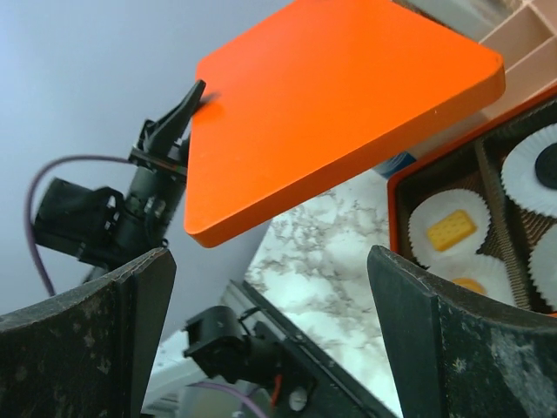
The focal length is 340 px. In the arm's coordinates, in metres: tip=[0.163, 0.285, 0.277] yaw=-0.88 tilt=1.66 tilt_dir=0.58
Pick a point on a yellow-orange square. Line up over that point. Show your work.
Yellow-orange square: pixel (452, 228)
Spot straight below the gripper: (546, 397)
Offset right in the image ≈ 0.004 m
Offset up in the image ≈ 0.168 m
Image right, in the arm's axes = (cos(yaw), sin(yaw)) = (cos(-0.88), sin(-0.88)) = (0.637, -0.771)
Image up, in the arm's axes = (-sin(yaw), cos(yaw)) = (0.771, 0.637)
Move = offset right × image right + offset up × image up = 0.004 × (0.637, -0.771) + 0.168 × (0.771, 0.637) = (0.132, 0.104) m
Target = tip + move = (0.163, 0.285) + (0.132, 0.104) = (0.295, 0.389) m
Distance to move = √(0.132² + 0.104²) = 0.168 m
Already lined up (within 0.02 m)? 0.168 ≥ 0.02, so no
